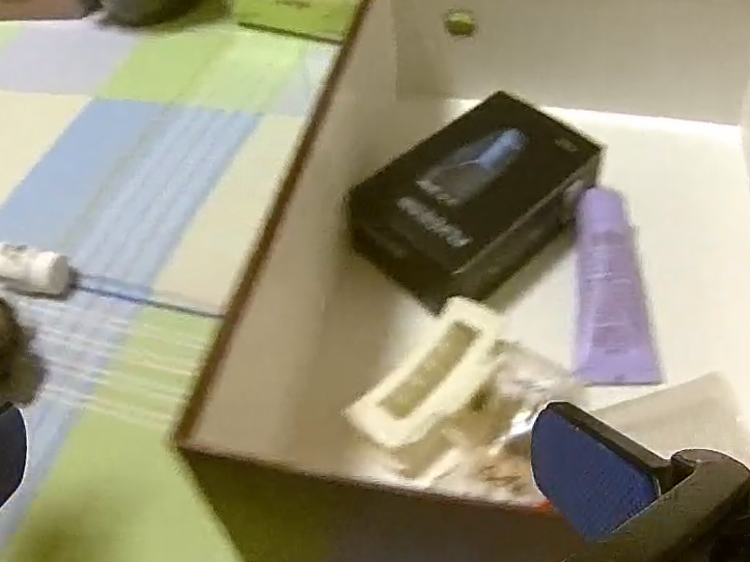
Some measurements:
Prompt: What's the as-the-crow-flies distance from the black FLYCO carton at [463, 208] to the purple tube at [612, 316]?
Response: 95 mm or so.

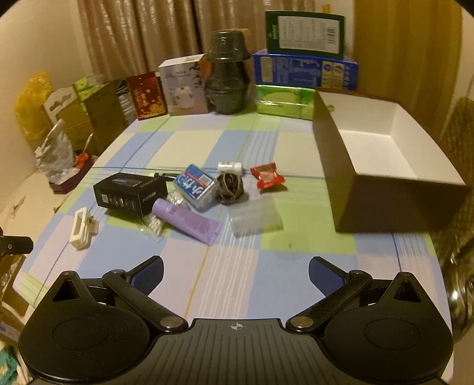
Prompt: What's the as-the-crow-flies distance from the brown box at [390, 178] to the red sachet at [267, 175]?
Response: 218 mm or so.

